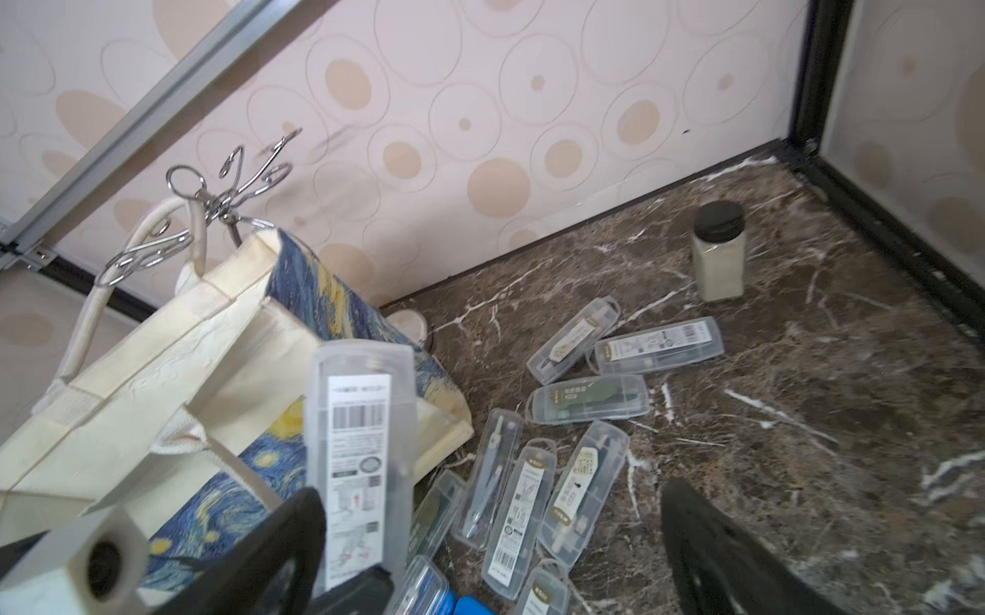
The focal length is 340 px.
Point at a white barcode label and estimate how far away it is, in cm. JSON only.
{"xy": [357, 406], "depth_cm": 14.5}
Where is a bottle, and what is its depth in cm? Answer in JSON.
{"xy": [716, 236], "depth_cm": 32.8}
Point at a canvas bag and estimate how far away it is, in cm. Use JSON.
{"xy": [131, 432], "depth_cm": 37.3}
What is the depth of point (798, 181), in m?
0.43
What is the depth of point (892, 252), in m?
0.35
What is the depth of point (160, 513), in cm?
29.4
